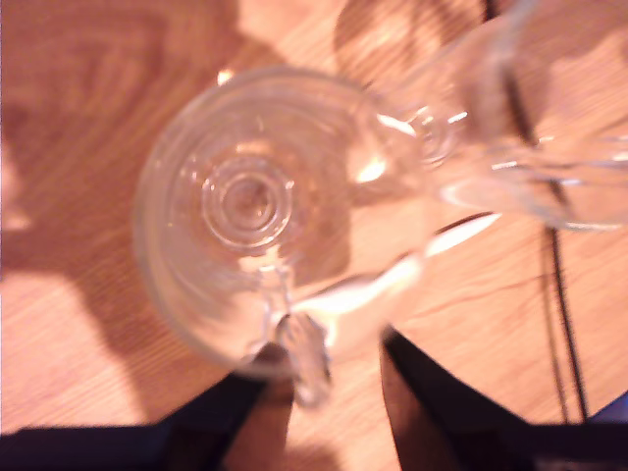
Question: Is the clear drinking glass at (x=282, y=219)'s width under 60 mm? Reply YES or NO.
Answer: NO

